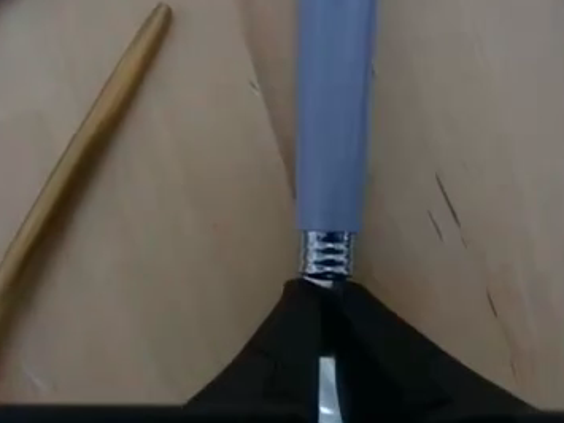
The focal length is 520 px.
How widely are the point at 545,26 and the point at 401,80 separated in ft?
0.10

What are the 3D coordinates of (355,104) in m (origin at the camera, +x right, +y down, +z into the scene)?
(0.014, -0.020, 0.096)

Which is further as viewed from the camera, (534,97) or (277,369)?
(534,97)

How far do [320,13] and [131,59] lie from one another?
0.119 ft

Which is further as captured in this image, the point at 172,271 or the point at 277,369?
the point at 172,271

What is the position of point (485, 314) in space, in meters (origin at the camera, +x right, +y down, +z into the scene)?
(0.039, 0.020, 0.099)

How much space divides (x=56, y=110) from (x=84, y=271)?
3.1cm

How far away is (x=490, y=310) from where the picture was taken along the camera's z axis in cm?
9.9

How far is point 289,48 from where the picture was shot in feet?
0.32

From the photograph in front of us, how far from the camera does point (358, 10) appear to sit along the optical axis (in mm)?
96

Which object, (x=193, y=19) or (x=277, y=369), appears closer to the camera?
(x=277, y=369)

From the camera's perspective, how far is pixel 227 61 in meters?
0.10

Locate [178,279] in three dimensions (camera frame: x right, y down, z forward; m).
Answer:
(-0.020, 0.013, 0.099)

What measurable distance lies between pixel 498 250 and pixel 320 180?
37mm

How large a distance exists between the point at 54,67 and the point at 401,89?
6.6cm

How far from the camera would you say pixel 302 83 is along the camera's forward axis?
97 mm

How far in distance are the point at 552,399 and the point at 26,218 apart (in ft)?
0.35

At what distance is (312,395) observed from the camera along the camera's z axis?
0.06 m

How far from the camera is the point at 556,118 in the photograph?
9.8 centimetres

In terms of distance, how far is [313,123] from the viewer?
0.316ft

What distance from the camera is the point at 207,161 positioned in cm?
9.9
